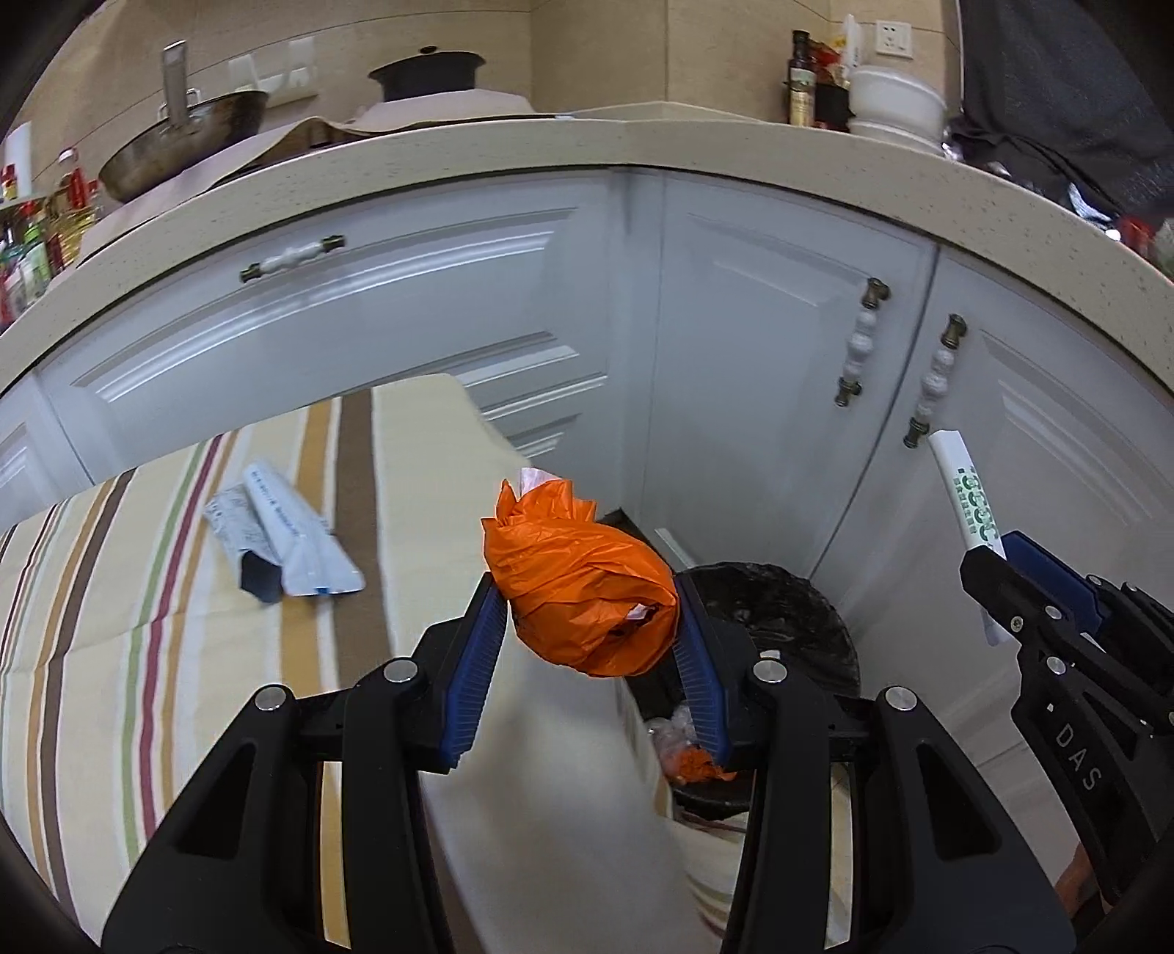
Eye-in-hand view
Q1. need width of the orange bag @ (x=572, y=577)
[millimetres] Tell me briefly.
A1. It's about 37 mm across.

Q2. Let me know the depth of the white packet @ (x=315, y=568). [millimetres] Tell me briefly.
A2. It's about 188 mm away.

